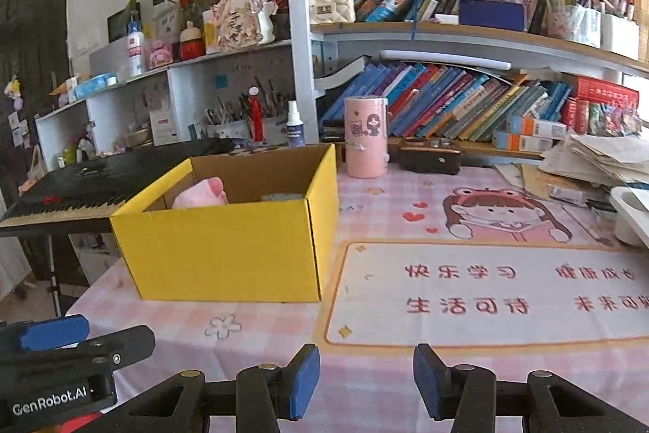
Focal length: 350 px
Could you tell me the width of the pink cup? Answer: Roughly 8.1 centimeters.
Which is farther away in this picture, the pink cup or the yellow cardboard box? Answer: The pink cup.
